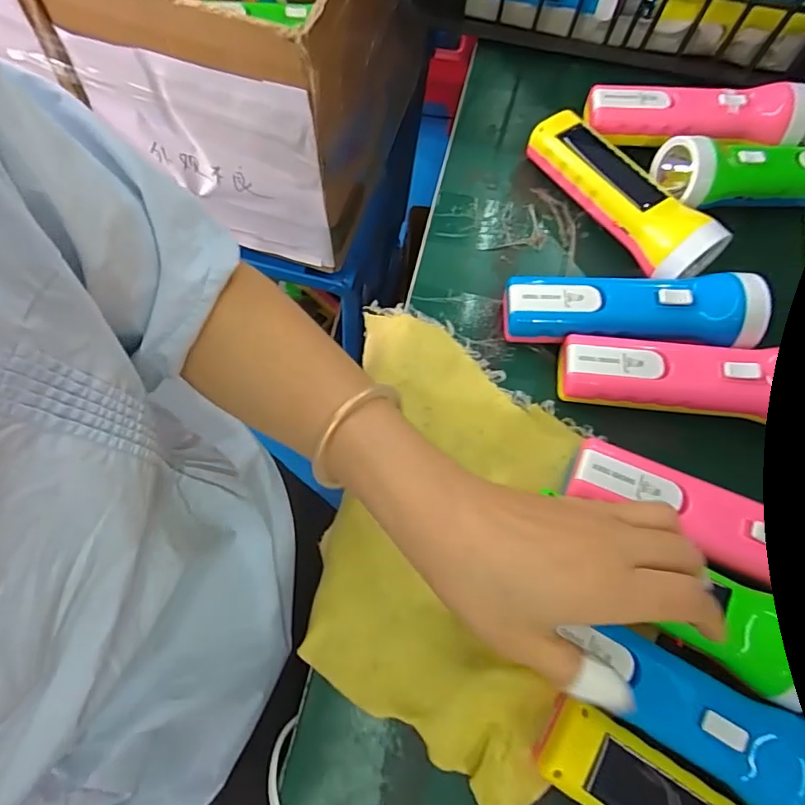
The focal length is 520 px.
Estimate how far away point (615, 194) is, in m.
0.361
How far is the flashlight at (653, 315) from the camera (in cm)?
35.2
